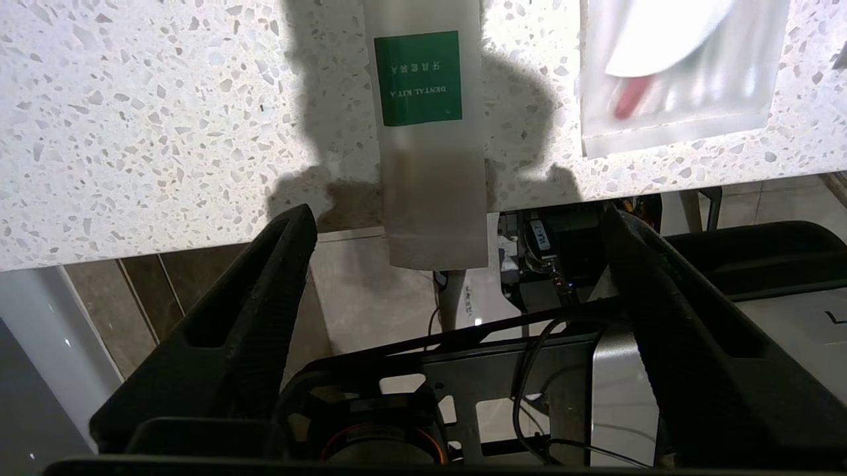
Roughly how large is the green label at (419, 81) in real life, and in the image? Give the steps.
Actual size ≈ 2.7 cm
Endpoints: (415, 34), (423, 122)
Apparent size = √((423 - 415)² + (122 - 34)²) = 88 px
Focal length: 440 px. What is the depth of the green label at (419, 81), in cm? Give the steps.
Distance = focal length × actual size / apparent size = 440 × 2.7 / 88 = 13.5 cm
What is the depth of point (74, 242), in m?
0.178
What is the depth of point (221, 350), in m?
0.075
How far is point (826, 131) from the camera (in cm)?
16.3
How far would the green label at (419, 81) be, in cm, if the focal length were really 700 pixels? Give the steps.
Distance = focal length × actual size / apparent size = 700 × 2.7 / 88 = 21.5 cm
